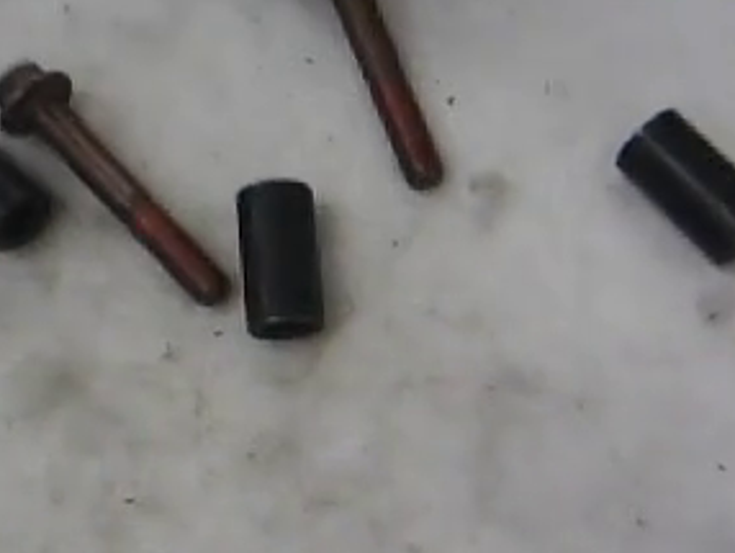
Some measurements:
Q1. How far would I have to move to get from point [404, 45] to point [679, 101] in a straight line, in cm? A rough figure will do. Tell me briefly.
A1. Best guess: 7 centimetres.

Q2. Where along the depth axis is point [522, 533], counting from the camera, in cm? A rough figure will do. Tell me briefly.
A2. I'd estimate 27 centimetres.

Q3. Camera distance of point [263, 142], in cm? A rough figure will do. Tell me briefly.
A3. Roughly 31 centimetres from the viewpoint.

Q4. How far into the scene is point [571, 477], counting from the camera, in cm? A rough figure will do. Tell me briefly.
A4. Somewhere near 27 centimetres.

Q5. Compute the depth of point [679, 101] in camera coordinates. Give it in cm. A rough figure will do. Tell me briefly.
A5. Roughly 30 centimetres.

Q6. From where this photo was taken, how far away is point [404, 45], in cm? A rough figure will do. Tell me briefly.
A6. The depth is 31 centimetres.

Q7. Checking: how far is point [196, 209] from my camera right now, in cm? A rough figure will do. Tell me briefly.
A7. It's about 30 centimetres away.

